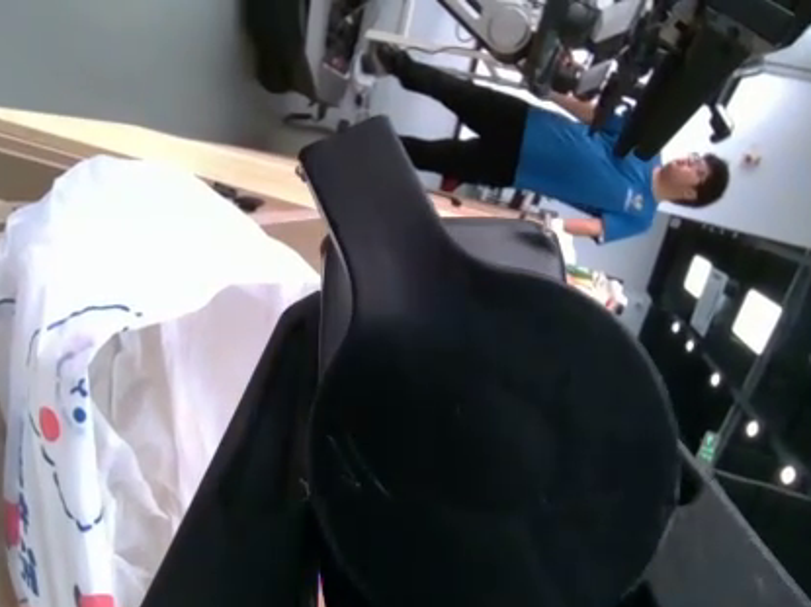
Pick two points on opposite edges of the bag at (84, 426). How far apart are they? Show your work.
Physical size ≈ 22.7 cm
Edge pixels: (14, 584), (195, 178)
Size in the image = √((195 - 14)² + (584 - 178)²) = 445 px
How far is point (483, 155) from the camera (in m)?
2.779
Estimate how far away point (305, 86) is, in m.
1.804
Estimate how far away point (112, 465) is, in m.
0.390
